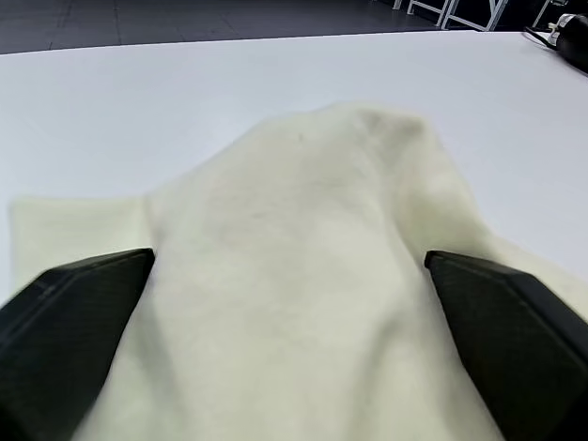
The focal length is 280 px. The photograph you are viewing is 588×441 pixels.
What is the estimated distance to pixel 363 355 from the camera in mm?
73

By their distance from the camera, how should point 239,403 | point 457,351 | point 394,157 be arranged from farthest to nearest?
point 394,157, point 457,351, point 239,403

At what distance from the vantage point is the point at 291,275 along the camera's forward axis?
0.081m

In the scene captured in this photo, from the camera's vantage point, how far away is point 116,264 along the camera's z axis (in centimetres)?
7.3

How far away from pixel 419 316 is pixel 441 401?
0.075 ft

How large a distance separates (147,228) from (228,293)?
0.047 metres

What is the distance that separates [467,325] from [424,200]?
49 mm

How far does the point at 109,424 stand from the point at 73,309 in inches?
1.13

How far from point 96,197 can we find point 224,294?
0.281 ft

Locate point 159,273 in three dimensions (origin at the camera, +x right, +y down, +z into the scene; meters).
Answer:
(-0.043, 0.017, 0.089)

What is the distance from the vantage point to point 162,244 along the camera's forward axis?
92mm

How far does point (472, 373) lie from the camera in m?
0.077

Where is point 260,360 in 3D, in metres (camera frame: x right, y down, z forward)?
(-0.008, 0.034, 0.067)

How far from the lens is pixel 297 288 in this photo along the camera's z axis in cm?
7.9

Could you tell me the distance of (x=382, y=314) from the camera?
0.077 metres

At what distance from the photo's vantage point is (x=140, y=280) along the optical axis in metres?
0.081

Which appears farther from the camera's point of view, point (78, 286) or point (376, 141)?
point (376, 141)

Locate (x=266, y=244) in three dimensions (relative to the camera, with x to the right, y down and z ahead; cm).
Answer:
(-0.9, 0.7, 8.7)

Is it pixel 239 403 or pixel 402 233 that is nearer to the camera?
pixel 239 403

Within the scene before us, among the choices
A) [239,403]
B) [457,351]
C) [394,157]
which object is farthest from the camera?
[394,157]

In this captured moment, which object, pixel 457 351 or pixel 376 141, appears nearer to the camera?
pixel 457 351

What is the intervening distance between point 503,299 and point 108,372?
9.6 cm

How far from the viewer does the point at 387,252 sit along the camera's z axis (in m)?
0.092
